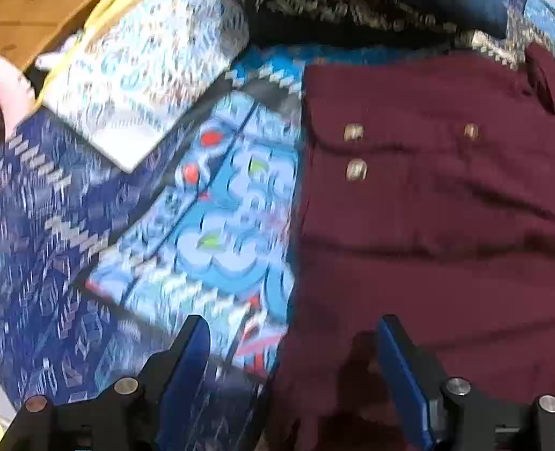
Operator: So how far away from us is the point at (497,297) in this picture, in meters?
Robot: About 0.131 m.
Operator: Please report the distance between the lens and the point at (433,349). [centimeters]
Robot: About 12.3 cm.
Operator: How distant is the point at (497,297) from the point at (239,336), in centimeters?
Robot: About 13.6 cm.
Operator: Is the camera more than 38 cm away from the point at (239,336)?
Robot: No.
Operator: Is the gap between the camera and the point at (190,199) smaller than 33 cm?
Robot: Yes.
